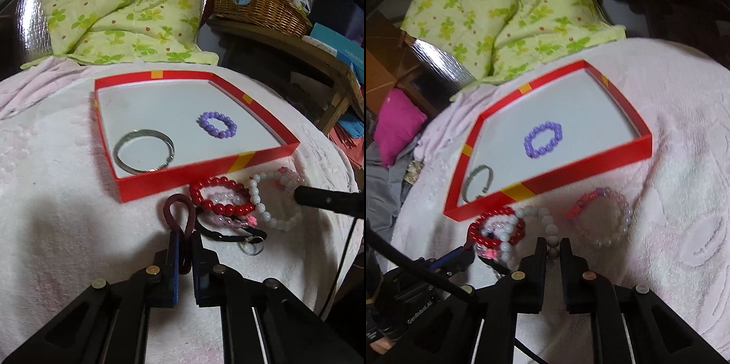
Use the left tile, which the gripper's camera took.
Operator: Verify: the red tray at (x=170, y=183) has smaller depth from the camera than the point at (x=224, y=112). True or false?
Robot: True.
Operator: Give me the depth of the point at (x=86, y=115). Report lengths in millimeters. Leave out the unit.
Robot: 223
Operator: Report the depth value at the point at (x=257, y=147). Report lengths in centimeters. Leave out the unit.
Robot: 22.4
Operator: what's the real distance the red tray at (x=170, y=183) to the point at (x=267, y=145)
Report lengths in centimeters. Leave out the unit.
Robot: 17.5
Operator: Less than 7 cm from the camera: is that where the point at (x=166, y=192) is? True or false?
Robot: False.
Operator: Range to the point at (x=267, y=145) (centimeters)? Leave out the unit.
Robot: 23.6
